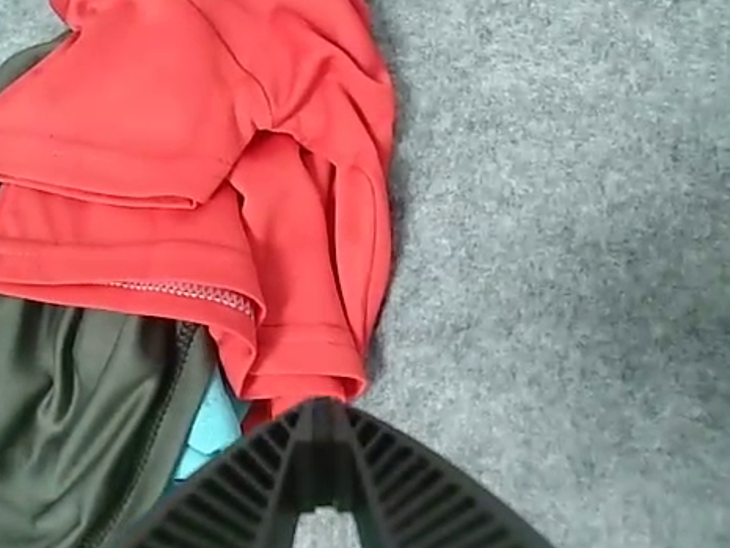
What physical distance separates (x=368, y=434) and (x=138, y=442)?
0.15 metres

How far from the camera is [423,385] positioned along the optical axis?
0.26m

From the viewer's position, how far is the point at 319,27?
10.51 inches

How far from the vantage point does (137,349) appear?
234 mm

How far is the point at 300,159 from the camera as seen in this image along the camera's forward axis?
26.7cm

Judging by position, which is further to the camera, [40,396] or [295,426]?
[40,396]

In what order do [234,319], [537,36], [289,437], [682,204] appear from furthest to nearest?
[537,36], [682,204], [234,319], [289,437]

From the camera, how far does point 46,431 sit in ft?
0.81

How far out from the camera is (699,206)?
0.824 feet

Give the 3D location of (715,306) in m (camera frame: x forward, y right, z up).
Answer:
(0.243, 0.121, -0.011)

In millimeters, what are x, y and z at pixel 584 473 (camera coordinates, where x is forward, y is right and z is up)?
(241, 76, -69)

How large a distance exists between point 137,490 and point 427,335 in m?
0.11

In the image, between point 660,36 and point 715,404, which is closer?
point 715,404

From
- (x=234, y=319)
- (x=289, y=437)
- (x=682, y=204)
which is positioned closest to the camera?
(x=289, y=437)

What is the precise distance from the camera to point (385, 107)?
0.27m

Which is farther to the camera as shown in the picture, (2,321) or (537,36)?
(537,36)

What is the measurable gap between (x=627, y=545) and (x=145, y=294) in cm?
18.0

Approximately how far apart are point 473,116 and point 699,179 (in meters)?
0.09

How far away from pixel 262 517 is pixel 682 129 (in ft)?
0.73

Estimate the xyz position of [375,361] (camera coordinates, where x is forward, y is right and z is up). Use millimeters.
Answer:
(265, 4, -33)

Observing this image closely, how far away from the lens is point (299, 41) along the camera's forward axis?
0.868ft

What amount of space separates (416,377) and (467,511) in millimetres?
165

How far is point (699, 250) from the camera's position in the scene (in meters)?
0.25
